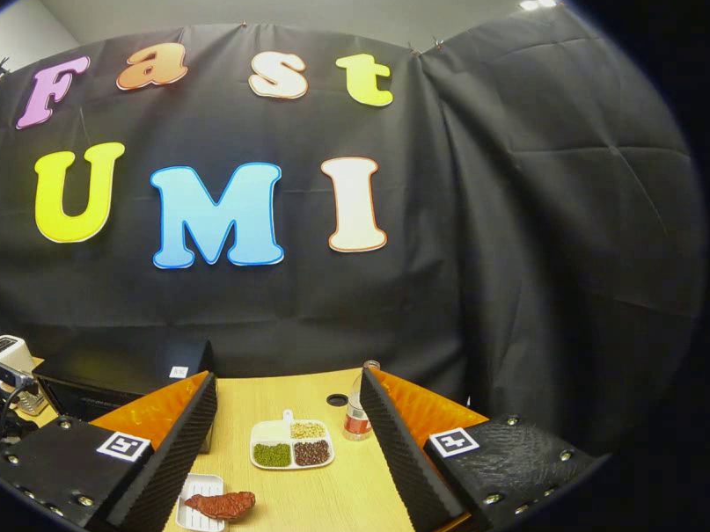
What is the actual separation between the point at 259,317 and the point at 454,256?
2.128 feet

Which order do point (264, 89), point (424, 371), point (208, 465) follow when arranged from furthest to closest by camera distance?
point (424, 371) > point (264, 89) > point (208, 465)

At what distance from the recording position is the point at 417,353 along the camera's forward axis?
874mm

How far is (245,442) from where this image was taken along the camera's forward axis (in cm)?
41.6

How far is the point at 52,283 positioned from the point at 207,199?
54.2 cm

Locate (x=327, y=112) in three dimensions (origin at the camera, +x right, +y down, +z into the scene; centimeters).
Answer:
(-5.5, -52.6, 74.6)

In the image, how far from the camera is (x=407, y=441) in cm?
7.9

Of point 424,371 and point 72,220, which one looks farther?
point 424,371

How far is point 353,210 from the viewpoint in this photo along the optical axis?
78.2 cm

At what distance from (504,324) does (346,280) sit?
0.525m

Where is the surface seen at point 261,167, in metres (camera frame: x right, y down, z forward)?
(-0.233, -0.295, 0.670)

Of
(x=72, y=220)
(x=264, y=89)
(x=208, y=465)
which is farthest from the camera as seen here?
(x=264, y=89)

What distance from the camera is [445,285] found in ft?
2.986

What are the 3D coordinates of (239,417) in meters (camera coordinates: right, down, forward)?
(-0.223, 0.377, 0.492)

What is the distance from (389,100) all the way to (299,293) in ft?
2.640

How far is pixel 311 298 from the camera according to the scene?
2.432ft

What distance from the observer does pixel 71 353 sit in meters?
0.315

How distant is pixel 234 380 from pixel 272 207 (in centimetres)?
52.7

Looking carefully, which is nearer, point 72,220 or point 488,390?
point 72,220

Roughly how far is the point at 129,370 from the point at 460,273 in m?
0.958

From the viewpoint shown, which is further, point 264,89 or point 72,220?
point 264,89

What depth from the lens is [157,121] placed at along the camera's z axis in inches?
20.58

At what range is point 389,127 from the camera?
0.841m
